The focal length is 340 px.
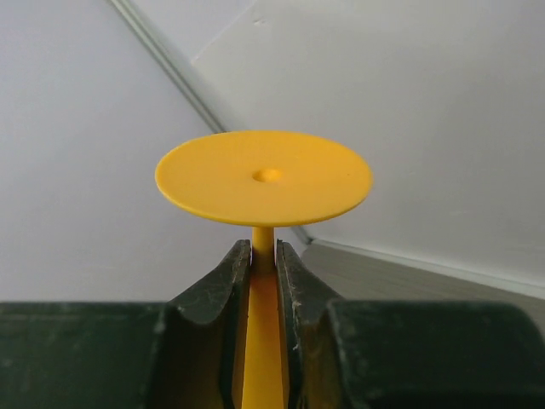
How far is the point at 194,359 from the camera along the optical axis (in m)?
0.05

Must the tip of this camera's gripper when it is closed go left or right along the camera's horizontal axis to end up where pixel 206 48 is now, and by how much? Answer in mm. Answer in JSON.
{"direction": "left", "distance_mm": 124}

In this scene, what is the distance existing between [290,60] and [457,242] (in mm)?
428

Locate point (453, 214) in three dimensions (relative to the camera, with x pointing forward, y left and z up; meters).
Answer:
(0.545, -0.304, -0.010)

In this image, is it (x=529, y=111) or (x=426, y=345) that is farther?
(x=529, y=111)

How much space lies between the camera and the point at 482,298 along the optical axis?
0.56 metres

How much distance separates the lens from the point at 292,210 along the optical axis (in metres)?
0.10

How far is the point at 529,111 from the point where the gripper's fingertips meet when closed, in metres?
0.37

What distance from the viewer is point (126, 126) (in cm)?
78.6

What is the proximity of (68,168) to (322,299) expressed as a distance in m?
0.80

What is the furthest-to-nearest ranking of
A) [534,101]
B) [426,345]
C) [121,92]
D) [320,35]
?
[121,92]
[320,35]
[534,101]
[426,345]

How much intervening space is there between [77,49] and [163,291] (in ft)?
1.96

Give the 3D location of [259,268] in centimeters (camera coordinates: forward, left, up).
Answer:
(12.7, 0.3, -2.3)

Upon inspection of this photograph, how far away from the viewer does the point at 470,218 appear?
0.53 m

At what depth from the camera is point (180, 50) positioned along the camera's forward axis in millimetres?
765

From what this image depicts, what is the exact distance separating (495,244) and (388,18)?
15.22 inches

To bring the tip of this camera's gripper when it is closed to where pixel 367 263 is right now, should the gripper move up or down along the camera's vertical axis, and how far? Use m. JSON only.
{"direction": "down", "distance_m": 0.114}

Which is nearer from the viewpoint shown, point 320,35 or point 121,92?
point 320,35

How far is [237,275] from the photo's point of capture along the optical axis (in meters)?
0.10

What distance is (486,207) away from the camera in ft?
1.60

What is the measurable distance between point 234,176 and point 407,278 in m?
0.67

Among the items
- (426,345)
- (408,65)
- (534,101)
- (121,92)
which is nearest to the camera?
(426,345)

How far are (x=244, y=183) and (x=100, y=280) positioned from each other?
2.609 feet

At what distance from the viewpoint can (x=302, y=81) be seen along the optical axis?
564 mm

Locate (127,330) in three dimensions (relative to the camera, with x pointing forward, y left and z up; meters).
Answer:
(0.033, 0.014, -0.012)

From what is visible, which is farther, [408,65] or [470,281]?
[470,281]

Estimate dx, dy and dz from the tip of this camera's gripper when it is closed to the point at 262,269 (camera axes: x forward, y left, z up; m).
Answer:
(-0.023, 0.000, -0.005)
